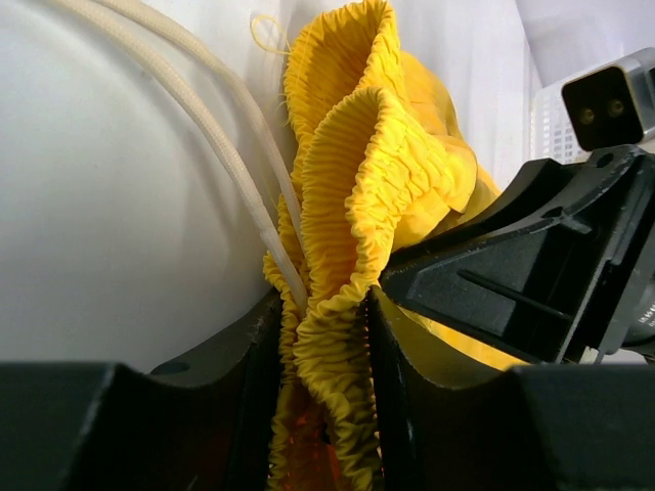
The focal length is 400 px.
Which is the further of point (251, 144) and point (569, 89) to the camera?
point (569, 89)

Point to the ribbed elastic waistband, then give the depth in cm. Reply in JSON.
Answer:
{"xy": [348, 205], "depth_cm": 12.1}

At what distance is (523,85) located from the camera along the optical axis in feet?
1.697

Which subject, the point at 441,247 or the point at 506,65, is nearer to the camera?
the point at 441,247

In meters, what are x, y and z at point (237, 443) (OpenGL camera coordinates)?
(-0.017, -0.037, -0.074)

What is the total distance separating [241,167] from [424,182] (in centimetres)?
6.4

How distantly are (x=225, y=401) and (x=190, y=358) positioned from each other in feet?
0.074

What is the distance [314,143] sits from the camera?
13.3 cm

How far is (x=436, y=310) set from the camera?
0.174 metres

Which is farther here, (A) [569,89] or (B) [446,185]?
(A) [569,89]

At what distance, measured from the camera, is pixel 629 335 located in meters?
0.182

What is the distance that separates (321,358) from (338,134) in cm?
7.3

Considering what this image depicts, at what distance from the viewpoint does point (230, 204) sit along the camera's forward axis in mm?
128

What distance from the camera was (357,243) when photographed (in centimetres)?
13.4

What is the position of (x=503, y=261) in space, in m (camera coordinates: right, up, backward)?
(0.078, -0.007, -0.174)

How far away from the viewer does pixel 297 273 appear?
134 mm

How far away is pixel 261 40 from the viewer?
14.5cm

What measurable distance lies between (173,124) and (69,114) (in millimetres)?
27
